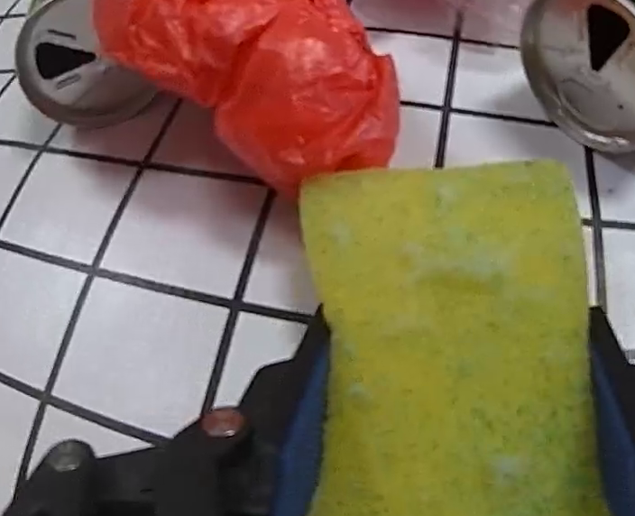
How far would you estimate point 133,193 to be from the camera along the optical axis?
0.535ft

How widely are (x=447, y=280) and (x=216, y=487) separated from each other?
60 millimetres

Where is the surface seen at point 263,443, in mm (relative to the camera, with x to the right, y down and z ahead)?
(-9, 28, 81)

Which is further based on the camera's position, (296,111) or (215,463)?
(296,111)

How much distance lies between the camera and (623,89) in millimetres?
128

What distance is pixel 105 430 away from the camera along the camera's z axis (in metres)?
0.125

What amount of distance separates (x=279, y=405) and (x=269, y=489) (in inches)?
0.66

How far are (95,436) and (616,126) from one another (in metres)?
0.163

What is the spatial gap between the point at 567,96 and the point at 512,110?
0.065ft

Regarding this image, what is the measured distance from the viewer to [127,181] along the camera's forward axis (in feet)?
0.543

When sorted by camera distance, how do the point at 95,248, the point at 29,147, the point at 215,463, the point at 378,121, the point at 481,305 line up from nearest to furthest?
the point at 215,463
the point at 481,305
the point at 378,121
the point at 95,248
the point at 29,147

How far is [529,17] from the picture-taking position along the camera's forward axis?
0.460 ft

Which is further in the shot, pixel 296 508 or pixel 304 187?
pixel 304 187

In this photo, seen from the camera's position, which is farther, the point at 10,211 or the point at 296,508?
the point at 10,211

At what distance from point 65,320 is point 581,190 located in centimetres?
15.0

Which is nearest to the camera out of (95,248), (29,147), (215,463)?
(215,463)

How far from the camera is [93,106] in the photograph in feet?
0.564

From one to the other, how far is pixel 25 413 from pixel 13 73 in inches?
6.01

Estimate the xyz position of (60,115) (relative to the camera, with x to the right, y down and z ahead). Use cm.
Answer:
(-9.1, -4.4, 17.2)

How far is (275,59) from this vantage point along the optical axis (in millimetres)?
118

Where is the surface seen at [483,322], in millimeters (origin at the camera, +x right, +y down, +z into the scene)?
(31, 13, 101)

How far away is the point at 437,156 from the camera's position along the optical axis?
15.6 cm

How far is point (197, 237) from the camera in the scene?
0.152 metres
